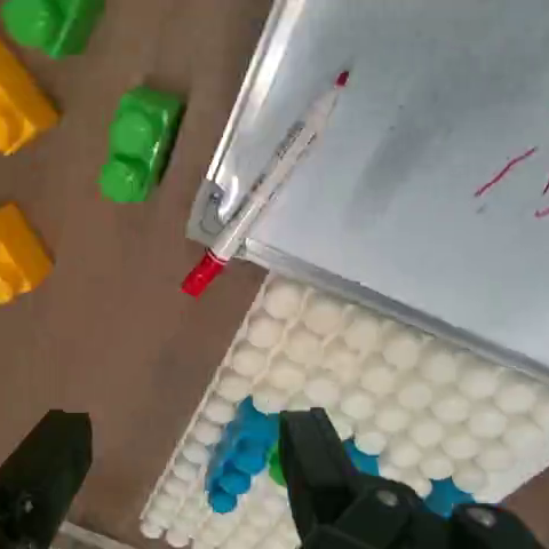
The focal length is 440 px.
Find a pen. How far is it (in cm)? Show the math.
Pixel: (303, 132)
Edge pixels: (190, 294), (346, 71)
Apparent size = √((346 - 190)² + (294 - 71)²) = 272 px
Real size ≈ 17.1 cm
Depth = focal length × real size / apparent size = 440 × 17.1 / 272 = 27.7 cm
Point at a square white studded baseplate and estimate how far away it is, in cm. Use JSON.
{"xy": [440, 412], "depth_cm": 34.0}
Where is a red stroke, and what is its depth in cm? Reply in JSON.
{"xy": [523, 157], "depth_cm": 25.1}
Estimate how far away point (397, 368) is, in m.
0.33
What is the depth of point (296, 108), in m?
0.26
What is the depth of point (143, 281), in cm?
36.7
